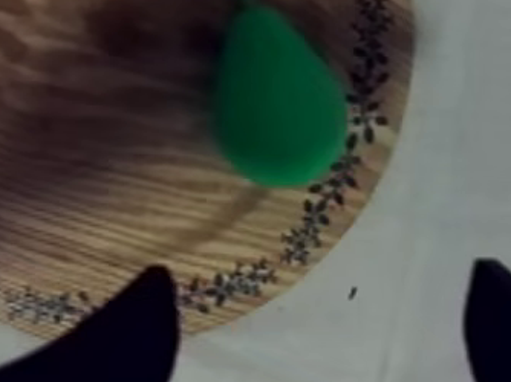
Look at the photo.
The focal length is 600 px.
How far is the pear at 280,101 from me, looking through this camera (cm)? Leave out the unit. 24.4
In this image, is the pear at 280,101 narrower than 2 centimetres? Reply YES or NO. NO
